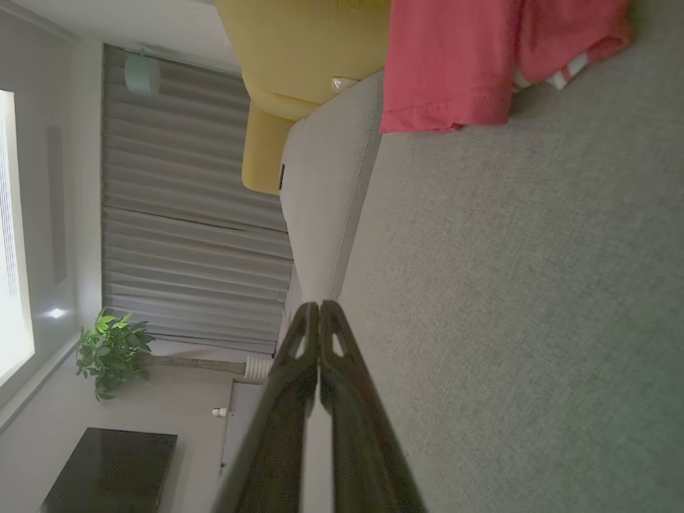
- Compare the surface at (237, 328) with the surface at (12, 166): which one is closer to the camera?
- the surface at (12, 166)
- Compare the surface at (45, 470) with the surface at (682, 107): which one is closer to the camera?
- the surface at (682, 107)
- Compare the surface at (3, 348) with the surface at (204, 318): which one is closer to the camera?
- the surface at (3, 348)
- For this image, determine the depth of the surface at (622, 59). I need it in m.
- 0.14 meters
